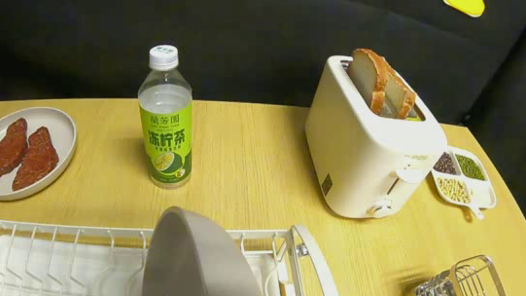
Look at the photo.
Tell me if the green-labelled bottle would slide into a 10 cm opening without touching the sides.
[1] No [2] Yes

2

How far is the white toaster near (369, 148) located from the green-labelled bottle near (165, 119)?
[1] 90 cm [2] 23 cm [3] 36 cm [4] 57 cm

2

